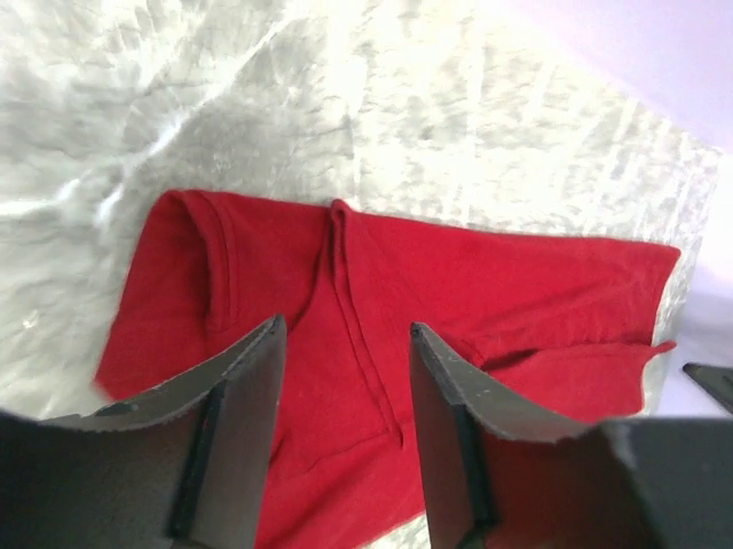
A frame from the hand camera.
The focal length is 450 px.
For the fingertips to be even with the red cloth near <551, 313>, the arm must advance 15.9 centimetres.
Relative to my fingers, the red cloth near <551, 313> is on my right.
